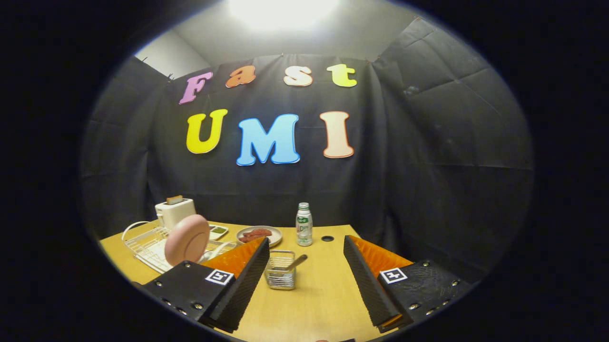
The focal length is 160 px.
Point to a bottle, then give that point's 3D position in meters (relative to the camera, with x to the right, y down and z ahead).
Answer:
(304, 225), at (-0.020, 0.199, 0.535)

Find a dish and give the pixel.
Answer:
(259,234)

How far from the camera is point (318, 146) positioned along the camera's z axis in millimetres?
800

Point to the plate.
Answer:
[187, 240]

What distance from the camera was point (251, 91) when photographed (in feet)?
2.57

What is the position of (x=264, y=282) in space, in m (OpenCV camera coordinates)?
(-0.115, 0.307, 0.297)

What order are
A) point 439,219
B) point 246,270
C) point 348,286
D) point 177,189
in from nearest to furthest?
point 246,270
point 348,286
point 439,219
point 177,189

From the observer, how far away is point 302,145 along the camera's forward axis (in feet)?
2.62

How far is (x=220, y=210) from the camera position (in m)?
0.77

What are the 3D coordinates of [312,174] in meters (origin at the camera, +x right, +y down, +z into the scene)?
(0.016, -0.015, 0.801)

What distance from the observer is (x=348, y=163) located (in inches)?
31.79

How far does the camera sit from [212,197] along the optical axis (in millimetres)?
771

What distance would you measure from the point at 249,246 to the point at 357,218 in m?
0.79

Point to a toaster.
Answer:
(175,211)

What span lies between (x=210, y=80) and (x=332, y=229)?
1.41m

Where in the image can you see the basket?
(280,275)

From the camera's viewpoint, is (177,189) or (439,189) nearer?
(439,189)

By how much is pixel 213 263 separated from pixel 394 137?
3.035 ft

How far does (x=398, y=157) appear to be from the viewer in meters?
0.74

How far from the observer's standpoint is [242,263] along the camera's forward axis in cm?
8.8

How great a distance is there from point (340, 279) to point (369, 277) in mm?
327

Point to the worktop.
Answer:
[314, 294]
